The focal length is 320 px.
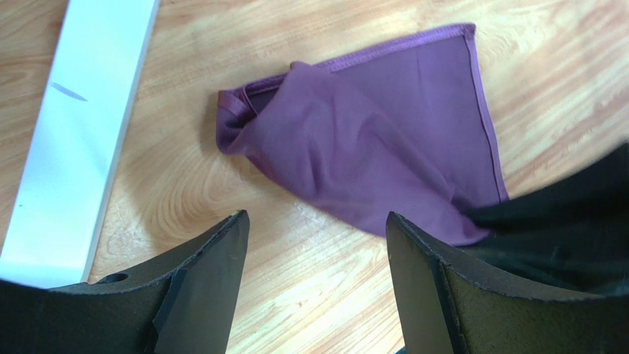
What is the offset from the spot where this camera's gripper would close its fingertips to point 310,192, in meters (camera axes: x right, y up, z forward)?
(-0.004, 0.012, 0.035)

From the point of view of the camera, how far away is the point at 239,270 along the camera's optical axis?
0.132m

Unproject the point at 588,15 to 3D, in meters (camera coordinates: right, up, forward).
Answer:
(0.266, 0.162, 0.312)

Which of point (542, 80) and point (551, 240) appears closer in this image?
point (551, 240)

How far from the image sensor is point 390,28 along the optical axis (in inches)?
8.65

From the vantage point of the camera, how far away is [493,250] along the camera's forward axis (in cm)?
19.6

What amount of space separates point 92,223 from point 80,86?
0.060 m

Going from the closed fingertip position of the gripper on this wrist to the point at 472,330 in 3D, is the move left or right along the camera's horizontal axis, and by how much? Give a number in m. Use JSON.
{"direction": "right", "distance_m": 0.033}

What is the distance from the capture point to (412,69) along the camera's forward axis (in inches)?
9.02

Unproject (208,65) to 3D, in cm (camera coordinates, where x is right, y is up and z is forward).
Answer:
(-6.0, 6.2, 17.3)

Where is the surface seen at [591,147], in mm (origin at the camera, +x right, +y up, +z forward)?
(285, 34, 330)

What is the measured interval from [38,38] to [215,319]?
0.149m

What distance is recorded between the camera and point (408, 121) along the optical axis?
0.757ft

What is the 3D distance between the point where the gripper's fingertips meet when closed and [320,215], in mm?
57

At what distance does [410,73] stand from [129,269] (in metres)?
0.211

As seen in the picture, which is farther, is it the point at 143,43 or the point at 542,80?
the point at 542,80

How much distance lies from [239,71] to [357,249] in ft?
0.447

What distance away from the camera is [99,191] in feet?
0.461

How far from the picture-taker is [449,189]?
0.774 feet

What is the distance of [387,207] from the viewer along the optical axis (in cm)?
19.6

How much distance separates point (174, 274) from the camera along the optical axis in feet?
0.251

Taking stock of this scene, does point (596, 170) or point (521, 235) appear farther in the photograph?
point (521, 235)

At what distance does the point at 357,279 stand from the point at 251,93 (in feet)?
0.460

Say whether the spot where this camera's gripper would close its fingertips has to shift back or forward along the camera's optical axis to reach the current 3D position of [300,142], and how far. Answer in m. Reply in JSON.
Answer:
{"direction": "forward", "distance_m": 0.028}

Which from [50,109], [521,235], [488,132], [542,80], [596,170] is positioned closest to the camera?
[50,109]

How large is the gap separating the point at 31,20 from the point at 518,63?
33.2cm

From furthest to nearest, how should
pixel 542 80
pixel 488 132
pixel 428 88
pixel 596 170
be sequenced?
pixel 542 80 → pixel 488 132 → pixel 428 88 → pixel 596 170
